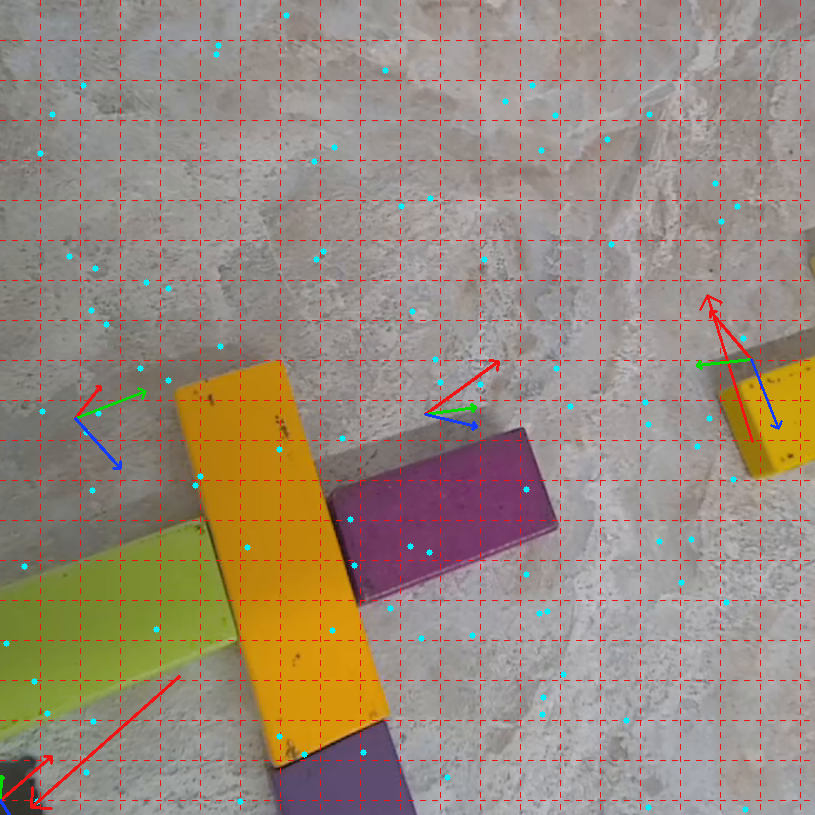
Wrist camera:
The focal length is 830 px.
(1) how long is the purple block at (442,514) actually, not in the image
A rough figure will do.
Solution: 2 inches
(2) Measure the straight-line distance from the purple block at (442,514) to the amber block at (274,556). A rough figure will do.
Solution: 2 inches
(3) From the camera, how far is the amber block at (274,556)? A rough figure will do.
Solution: 8 inches
